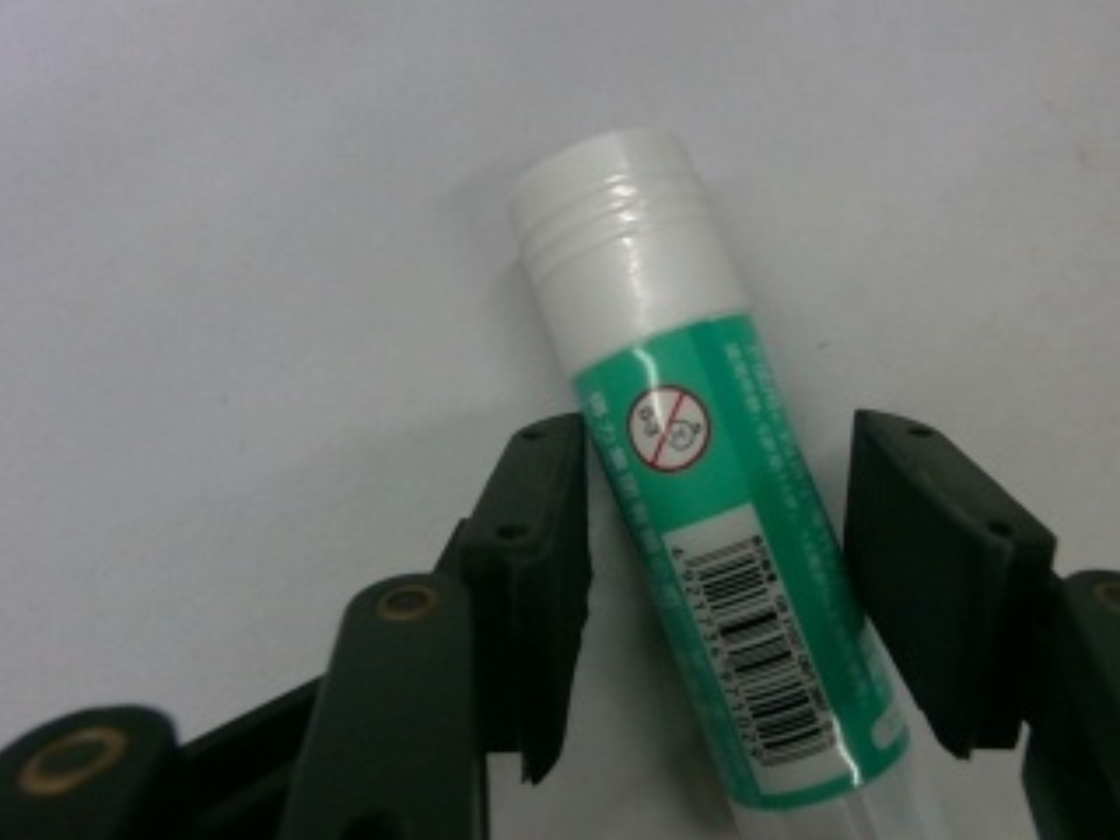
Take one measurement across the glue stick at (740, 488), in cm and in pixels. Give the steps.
Actual size ≈ 2.2 cm
Opposite edges: (630, 531), (803, 464)
Apparent size = sqrt((803 - 630)^2 + (531 - 464)^2) = 186 px
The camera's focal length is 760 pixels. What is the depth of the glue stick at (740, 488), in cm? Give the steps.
Depth = focal length * actual size / apparent size = 760 * 2.2 / 186 = 9.0 cm
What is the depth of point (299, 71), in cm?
11.3
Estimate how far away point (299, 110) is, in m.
0.112
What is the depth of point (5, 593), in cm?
10.2
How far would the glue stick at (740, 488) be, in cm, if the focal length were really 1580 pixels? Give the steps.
Depth = focal length * actual size / apparent size = 1580 * 2.2 / 186 = 18.7 cm
